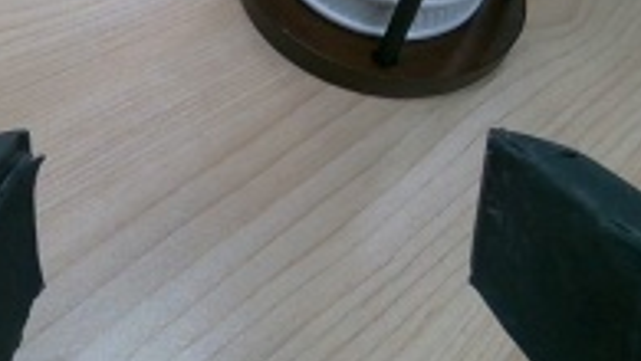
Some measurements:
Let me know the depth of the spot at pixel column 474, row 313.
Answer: Approximately 0.218 m.
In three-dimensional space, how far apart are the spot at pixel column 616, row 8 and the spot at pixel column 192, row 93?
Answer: Approximately 0.179 m.
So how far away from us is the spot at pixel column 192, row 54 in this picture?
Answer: Approximately 0.243 m.
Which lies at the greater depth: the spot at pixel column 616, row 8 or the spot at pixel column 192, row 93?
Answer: The spot at pixel column 616, row 8.
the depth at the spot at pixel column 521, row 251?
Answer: Approximately 0.101 m.
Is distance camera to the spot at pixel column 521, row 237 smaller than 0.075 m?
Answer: Nope.
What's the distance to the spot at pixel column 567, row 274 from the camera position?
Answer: Approximately 0.092 m.
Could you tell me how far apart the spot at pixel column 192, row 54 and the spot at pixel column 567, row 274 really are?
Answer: Approximately 0.176 m.
